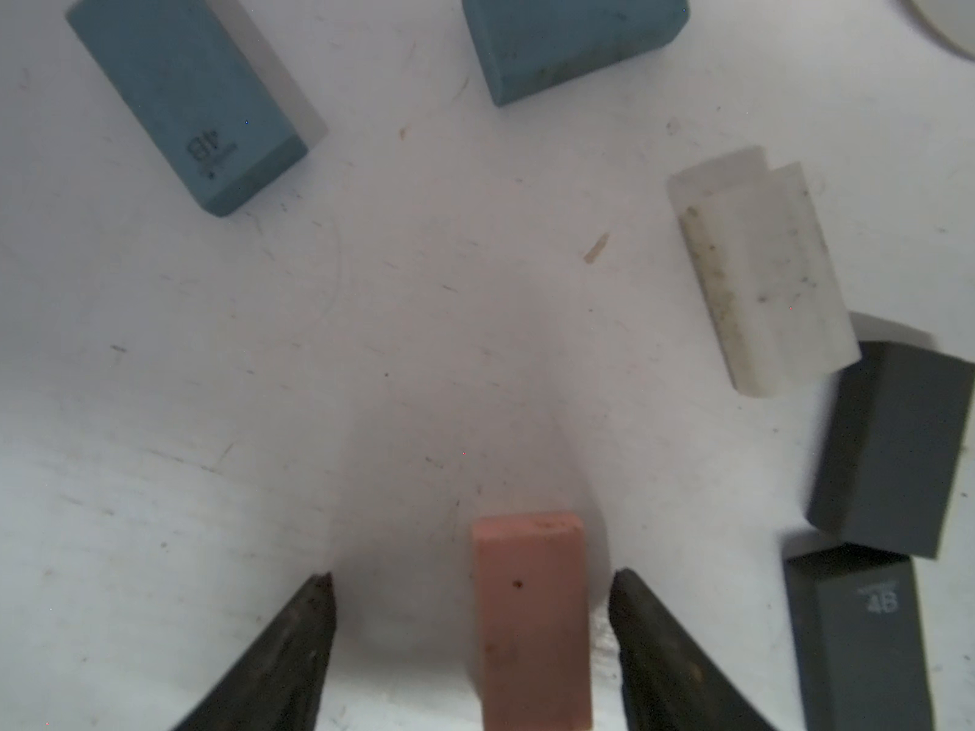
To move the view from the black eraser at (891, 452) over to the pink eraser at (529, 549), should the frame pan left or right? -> Left.
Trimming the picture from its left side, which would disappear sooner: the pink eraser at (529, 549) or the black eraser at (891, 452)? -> The pink eraser.
